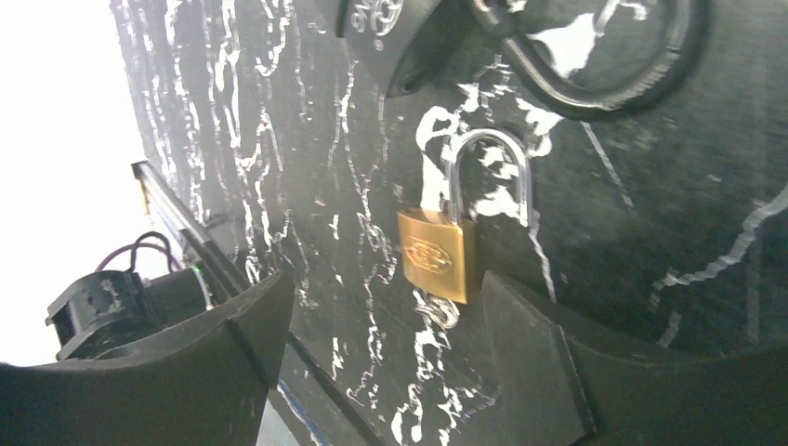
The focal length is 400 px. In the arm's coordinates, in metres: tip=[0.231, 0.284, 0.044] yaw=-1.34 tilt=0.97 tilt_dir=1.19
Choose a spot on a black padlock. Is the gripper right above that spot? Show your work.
Black padlock: pixel (403, 34)
Spot straight below the gripper: (425, 263)
Error right in the image ≈ 0.004 m
Error up in the image ≈ 0.081 m
Image right, in the arm's axes = (cos(yaw), sin(yaw)) = (cos(-1.34), sin(-1.34)) = (0.229, -0.973)
Image up, in the arm's axes = (-sin(yaw), cos(yaw)) = (0.973, 0.229)
Move = error right × image right + error up × image up = 0.004 × (0.229, -0.973) + 0.081 × (0.973, 0.229) = (0.080, 0.015) m
Target = tip + move = (0.231, 0.284) + (0.080, 0.015) = (0.311, 0.299) m
Distance to move = √(0.080² + 0.015²) = 0.081 m
Lined up (within 0.02 m)? 0.081 ≥ 0.02, so no
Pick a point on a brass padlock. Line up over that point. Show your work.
Brass padlock: pixel (436, 234)
Spot straight below the gripper: (425, 263)
Error right in the image ≈ 0.005 m
Error up in the image ≈ 0.014 m
Image right, in the arm's axes = (cos(yaw), sin(yaw)) = (cos(-1.34), sin(-1.34)) = (0.229, -0.973)
Image up, in the arm's axes = (-sin(yaw), cos(yaw)) = (0.973, 0.229)
Move = error right × image right + error up × image up = 0.005 × (0.229, -0.973) + 0.014 × (0.973, 0.229) = (0.015, -0.002) m
Target = tip + move = (0.231, 0.284) + (0.015, -0.002) = (0.246, 0.282) m
Distance to move = √(0.015² + (-0.002)²) = 0.015 m
Lined up before the move (within 0.02 m)? 0.015 < 0.02, so yes
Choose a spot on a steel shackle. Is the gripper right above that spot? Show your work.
Steel shackle: pixel (474, 135)
Spot straight below the gripper: (425, 263)
Error right in the image ≈ 0.011 m
Error up in the image ≈ 0.051 m
Image right, in the arm's axes = (cos(yaw), sin(yaw)) = (cos(-1.34), sin(-1.34)) = (0.229, -0.973)
Image up, in the arm's axes = (-sin(yaw), cos(yaw)) = (0.973, 0.229)
Move = error right × image right + error up × image up = 0.011 × (0.229, -0.973) + 0.051 × (0.973, 0.229) = (0.052, 0.001) m
Target = tip + move = (0.231, 0.284) + (0.052, 0.001) = (0.283, 0.285) m
Distance to move = √(0.052² + 0.001²) = 0.052 m
Lined up (within 0.02 m)? 0.052 ≥ 0.02, so no
